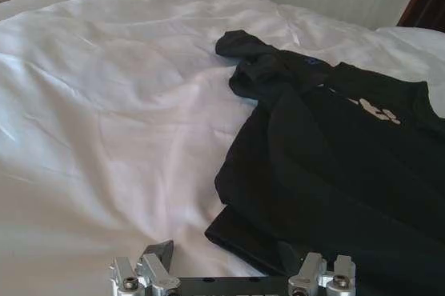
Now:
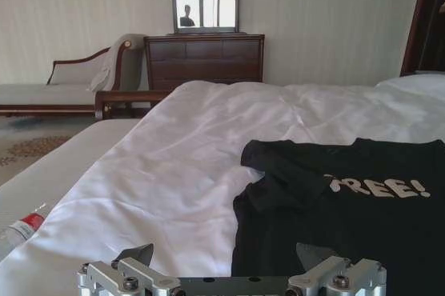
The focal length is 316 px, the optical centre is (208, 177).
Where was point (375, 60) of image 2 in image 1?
[375, 8]
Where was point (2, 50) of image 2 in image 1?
out of view
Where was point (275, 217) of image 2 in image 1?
[258, 138]
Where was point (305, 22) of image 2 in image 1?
out of view
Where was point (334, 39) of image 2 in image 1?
out of view
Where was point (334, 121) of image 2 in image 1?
[332, 51]
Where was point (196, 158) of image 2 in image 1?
[165, 45]
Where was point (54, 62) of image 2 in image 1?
out of view
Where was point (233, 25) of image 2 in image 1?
out of view
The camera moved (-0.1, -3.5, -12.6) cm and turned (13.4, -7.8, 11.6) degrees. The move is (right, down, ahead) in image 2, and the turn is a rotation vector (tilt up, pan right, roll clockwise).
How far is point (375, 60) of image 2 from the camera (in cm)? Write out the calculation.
In image 1: (375, 8)
Lens distortion: small
Without the rotation = (375, 8) rotated by (-13.4, 7.8, -11.6) degrees = (383, 53)
Parallax in x = 383 - 375 = 8 px, too small to triangulate
Depth by eye: about 343.2 cm
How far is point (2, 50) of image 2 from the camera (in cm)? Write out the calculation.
In image 1: out of view, so can't triangulate
Depth by eye: about 358.4 cm
